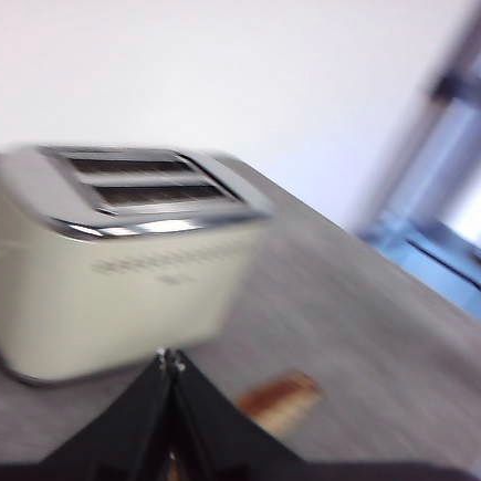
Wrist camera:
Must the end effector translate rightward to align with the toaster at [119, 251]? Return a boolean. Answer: False
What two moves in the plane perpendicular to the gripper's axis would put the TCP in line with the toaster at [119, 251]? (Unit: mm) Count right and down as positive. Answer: [-39, 51]
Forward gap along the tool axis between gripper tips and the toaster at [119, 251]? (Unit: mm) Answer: 245
